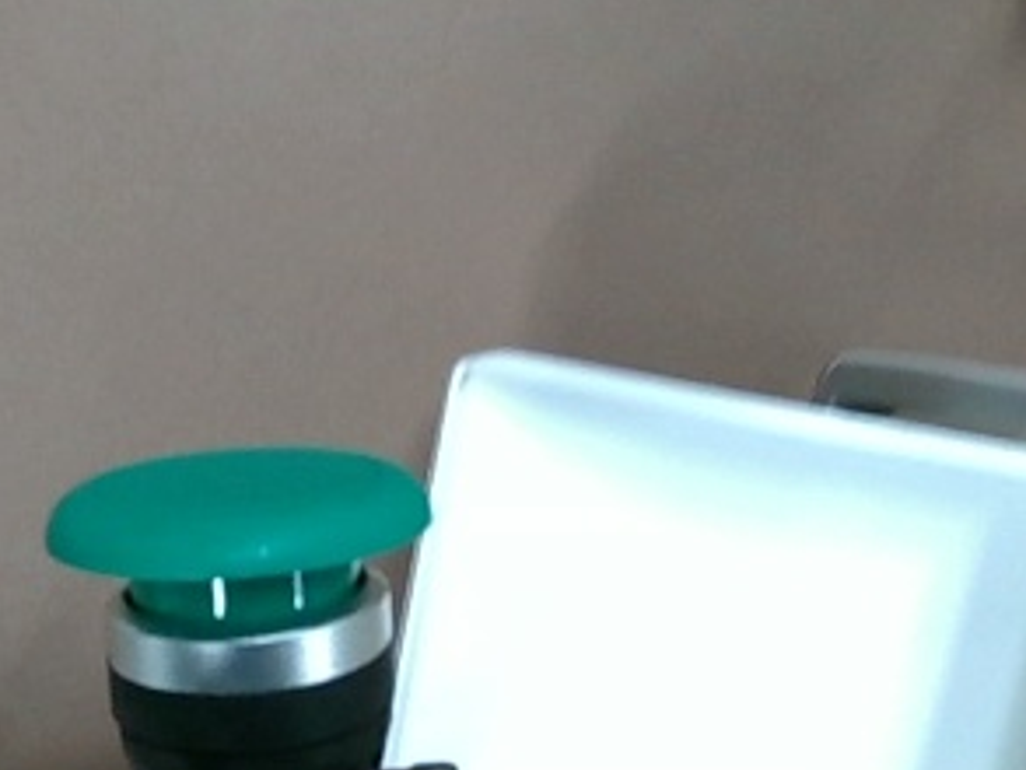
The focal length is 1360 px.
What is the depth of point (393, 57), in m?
0.388
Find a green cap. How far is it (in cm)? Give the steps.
Location: (229, 540)
Opposite edges: (47, 542), (404, 542)
Apparent size = 404 − 47 = 357 px
Actual size ≈ 3.7 cm
Depth = focal length × actual size / apparent size = 1360 × 3.7 / 357 = 14.1 cm
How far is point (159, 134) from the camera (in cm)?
38.8
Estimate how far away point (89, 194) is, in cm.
39.0
